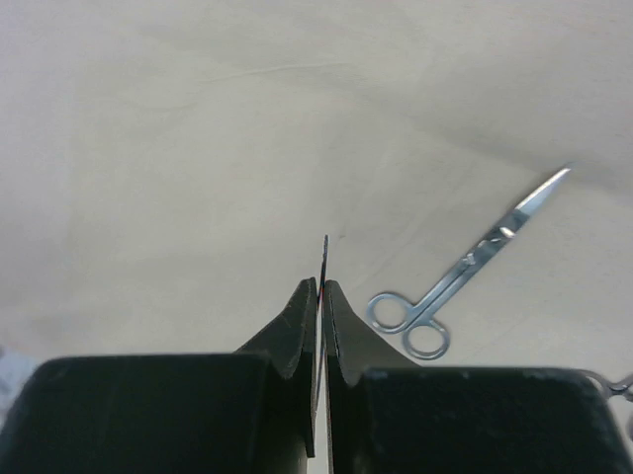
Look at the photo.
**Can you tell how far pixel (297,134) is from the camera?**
~21.1 centimetres

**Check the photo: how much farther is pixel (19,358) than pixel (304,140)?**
~17.1 centimetres

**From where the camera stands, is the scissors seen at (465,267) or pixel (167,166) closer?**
The scissors seen at (465,267)

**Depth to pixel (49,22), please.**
~23.1 centimetres

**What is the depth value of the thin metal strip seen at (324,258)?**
~23.3 centimetres

